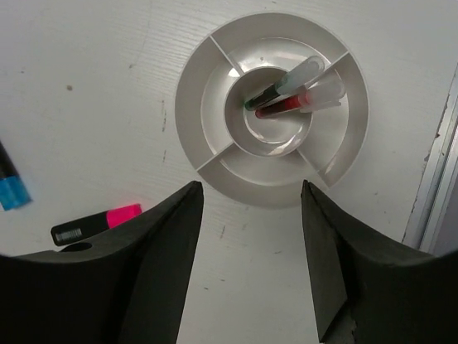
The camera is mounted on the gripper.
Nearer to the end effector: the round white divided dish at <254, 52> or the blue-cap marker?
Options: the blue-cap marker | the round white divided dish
the round white divided dish
